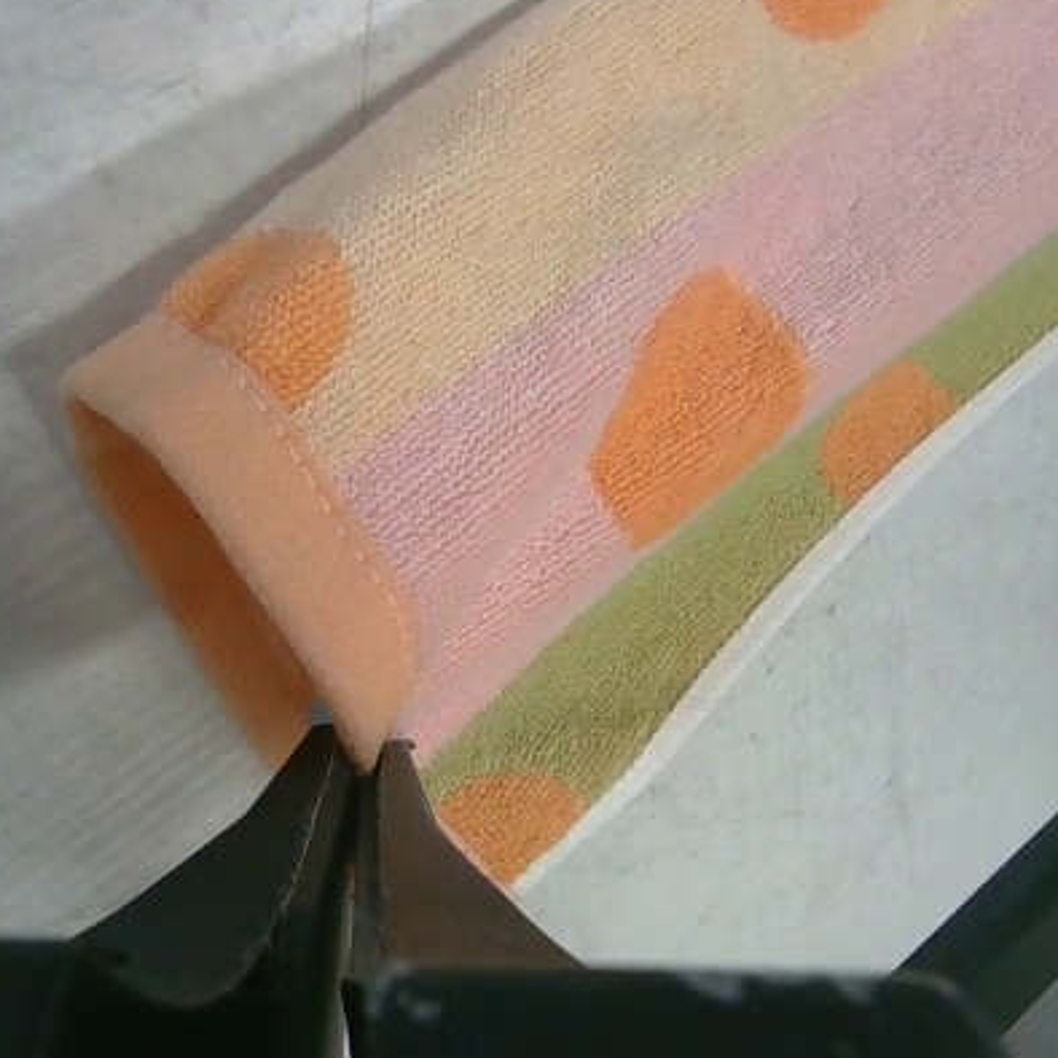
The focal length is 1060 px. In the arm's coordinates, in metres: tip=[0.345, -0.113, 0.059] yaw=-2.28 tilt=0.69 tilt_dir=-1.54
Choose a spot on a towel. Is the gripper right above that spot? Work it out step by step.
Towel: pixel (465, 449)
Going straight down, the gripper lands at: (264, 672)
Gap right in the image ≈ 0.027 m
Gap up in the image ≈ 0.038 m
Image right, in the arm's axes = (cos(yaw), sin(yaw)) = (cos(-2.28), sin(-2.28)) = (-0.651, -0.759)
Image up, in the arm's axes = (-sin(yaw), cos(yaw)) = (0.759, -0.651)
Move = gap right × image right + gap up × image up = 0.027 × (-0.651, -0.759) + 0.038 × (0.759, -0.651) = (0.011, -0.045) m
Goal = tip + move = (0.345, -0.113) + (0.011, -0.045) = (0.356, -0.158) m
Distance to move = √(0.011² + (-0.045)²) = 0.046 m
Lined up (within 0.02 m)? 0.046 ≥ 0.02, so no
